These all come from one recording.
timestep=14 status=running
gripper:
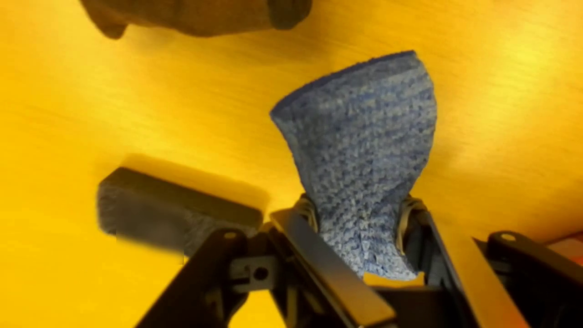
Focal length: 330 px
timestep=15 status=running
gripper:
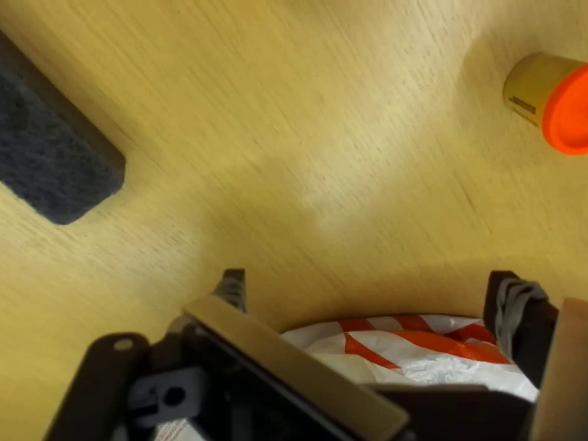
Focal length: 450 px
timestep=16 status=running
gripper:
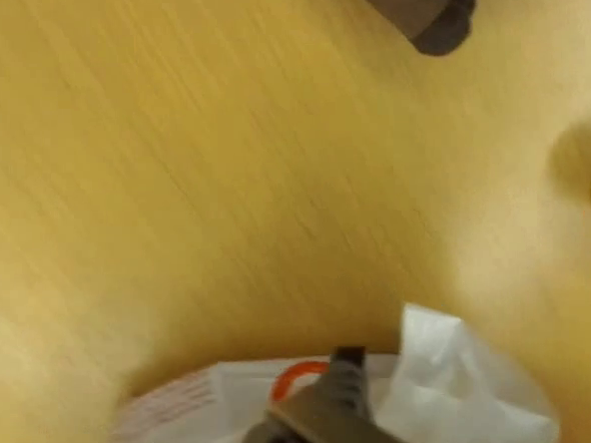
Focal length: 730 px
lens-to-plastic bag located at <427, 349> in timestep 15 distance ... 322 millimetres
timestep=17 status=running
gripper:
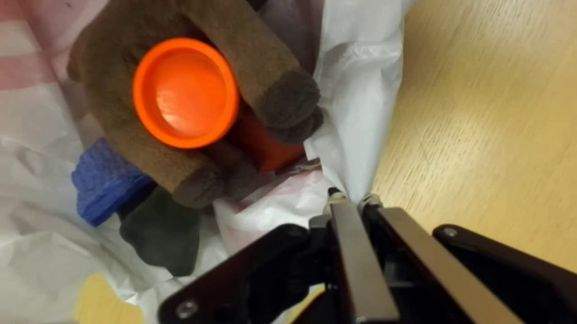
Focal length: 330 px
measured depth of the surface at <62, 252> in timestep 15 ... 291 millimetres
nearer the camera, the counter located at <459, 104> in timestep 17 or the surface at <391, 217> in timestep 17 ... The surface at <391, 217> in timestep 17
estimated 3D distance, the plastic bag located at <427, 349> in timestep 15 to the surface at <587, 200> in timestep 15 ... 172 millimetres
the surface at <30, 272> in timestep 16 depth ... 415 millimetres
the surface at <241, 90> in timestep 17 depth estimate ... 160 millimetres
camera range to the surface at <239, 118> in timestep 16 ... 384 millimetres
